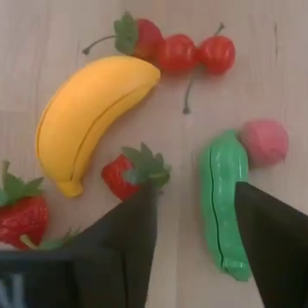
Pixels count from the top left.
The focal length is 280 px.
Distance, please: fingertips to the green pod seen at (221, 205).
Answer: About 0.060 m
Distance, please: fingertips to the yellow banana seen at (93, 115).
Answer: About 0.082 m
